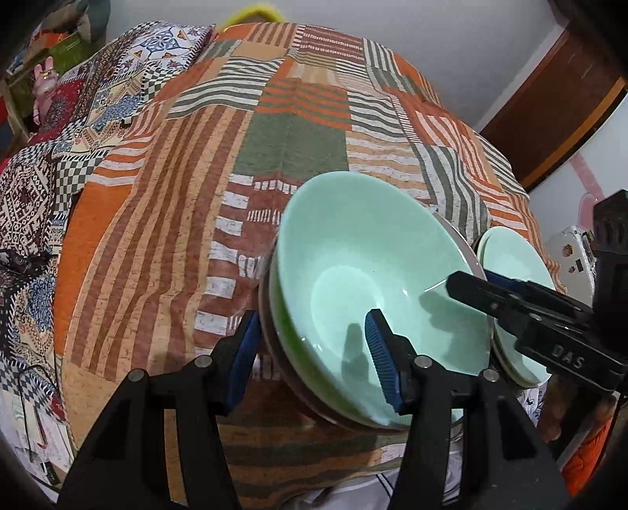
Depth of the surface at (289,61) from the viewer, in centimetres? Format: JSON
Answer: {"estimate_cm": 38.2}
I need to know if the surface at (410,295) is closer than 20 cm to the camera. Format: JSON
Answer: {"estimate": true}
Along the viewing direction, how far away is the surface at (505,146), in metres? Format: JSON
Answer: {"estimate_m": 1.485}
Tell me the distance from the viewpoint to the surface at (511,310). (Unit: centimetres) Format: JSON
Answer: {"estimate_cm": 9.7}
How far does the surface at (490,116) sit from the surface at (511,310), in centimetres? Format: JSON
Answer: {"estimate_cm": 253.2}
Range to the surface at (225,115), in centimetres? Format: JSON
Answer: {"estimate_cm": 21.4}
